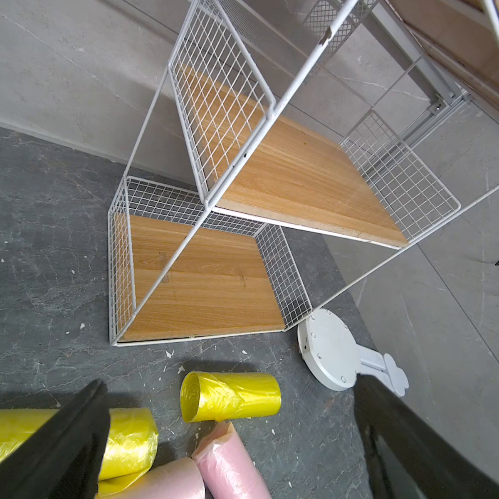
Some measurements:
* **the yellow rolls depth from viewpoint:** 0.33 meters
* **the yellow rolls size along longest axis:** 0.13 meters
